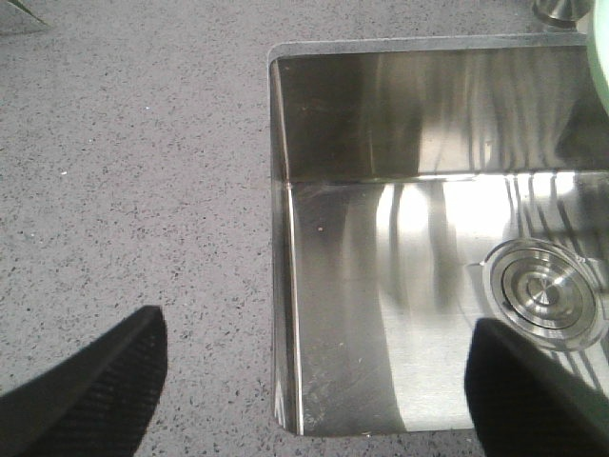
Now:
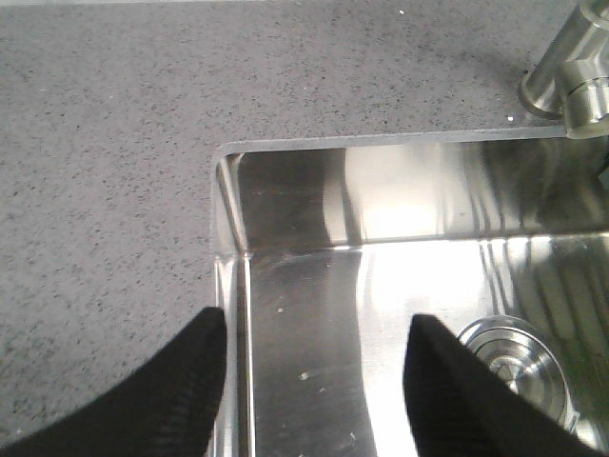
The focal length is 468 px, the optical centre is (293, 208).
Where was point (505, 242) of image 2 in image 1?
[531, 176]
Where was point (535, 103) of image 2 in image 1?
[549, 14]
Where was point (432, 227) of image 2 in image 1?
[461, 157]
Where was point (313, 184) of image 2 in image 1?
[351, 95]
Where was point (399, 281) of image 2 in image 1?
[429, 208]
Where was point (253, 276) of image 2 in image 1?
[293, 201]
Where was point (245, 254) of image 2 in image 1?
[288, 184]
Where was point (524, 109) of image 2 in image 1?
[540, 21]
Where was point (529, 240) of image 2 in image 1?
[554, 175]
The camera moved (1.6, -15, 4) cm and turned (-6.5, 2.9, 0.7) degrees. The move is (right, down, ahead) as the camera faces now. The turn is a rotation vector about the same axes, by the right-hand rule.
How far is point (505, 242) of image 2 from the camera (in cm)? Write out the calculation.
Same point in image 1: (531, 176)
Lens distortion: small
Without the rotation = (531, 176) rotated by (6.5, -2.9, -0.7) degrees = (504, 121)
Shift in y = 121 - 242 = -121 px
Pixels from centre = 121 - 208 = -87 px
Depth = (focal length · move down - pixels from centre · move ahead) / shift = (468 · (-15) - (-87) · 4) / (-121) = (-7020 - (-348)) / (-121) = -6672 / (-121) = 55.1 cm
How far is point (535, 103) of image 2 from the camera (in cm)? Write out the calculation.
Same point in image 1: (549, 14)
Lens distortion: small
Without the rotation = (549, 14) rotated by (6.5, -2.9, -0.7) degrees = (529, -48)
Shift in y = -48 - 103 = -151 px
Pixels from centre = -48 - 208 = -256 px
Depth = (focal length · move down - pixels from centre · move ahead) / shift = (468 · (-15) - (-256) · 4) / (-151) = (-7020 - (-1024)) / (-151) = -5996 / (-151) = 39.7 cm
